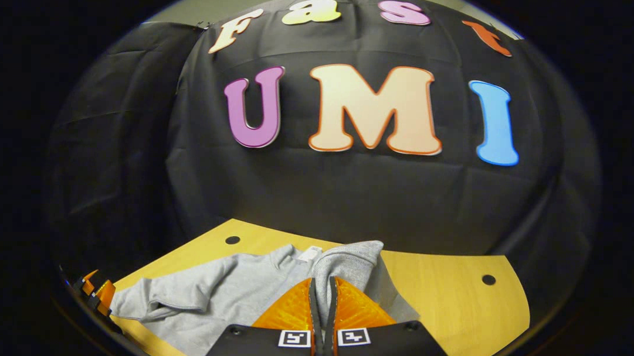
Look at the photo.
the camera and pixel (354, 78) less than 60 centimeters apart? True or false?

True.

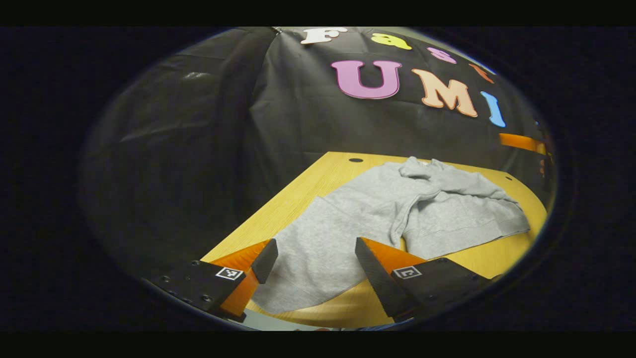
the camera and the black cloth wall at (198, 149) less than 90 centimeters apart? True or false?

True.

